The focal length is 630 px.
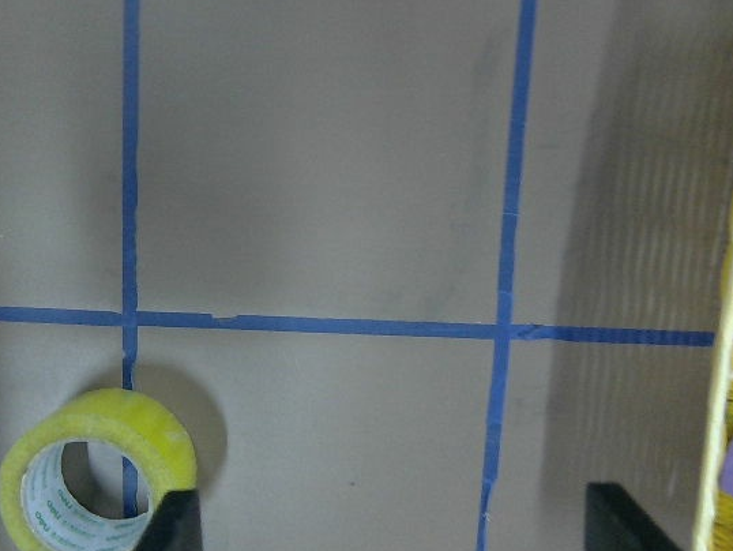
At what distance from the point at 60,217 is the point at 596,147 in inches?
13.53

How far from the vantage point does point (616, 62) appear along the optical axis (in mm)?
393

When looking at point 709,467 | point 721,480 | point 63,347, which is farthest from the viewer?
point 63,347

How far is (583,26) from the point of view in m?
0.389

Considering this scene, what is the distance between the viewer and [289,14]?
0.386m

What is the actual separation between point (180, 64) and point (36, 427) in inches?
9.41

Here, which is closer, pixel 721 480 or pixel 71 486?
pixel 721 480

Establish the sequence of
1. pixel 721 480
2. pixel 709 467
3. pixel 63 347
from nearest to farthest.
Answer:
pixel 709 467 → pixel 721 480 → pixel 63 347

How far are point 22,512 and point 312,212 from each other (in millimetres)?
258

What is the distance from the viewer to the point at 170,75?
390mm

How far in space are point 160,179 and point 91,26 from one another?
0.334ft

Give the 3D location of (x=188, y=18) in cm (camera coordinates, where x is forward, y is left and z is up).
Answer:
(38.6, 11.0, 15.9)

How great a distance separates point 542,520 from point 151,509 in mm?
257

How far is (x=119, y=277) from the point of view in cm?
40.8

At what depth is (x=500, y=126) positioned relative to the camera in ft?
1.304

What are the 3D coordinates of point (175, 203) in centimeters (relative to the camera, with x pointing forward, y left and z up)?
(40.2, 12.3, 4.6)

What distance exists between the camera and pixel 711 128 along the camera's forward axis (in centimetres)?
39.8

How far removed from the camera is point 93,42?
387mm

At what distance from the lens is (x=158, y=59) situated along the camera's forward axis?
389 mm

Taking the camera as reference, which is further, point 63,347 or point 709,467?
point 63,347

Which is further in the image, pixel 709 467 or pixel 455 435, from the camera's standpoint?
pixel 455 435

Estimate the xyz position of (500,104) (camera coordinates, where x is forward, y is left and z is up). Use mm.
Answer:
(396, -83, 106)

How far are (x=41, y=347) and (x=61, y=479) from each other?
0.308 feet
